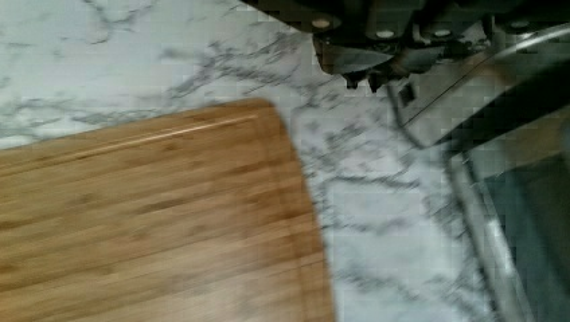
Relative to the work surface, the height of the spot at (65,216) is 0.8 inches.
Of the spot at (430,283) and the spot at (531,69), the spot at (531,69) is higher.
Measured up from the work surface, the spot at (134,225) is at 0.8 inches.
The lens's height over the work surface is 15.9 inches.
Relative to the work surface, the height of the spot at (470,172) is 2.5 inches.
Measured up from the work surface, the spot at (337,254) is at 0.0 inches.
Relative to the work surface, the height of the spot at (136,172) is 0.7 inches.
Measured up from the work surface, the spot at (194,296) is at 0.7 inches.
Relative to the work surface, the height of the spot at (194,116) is 0.8 inches.
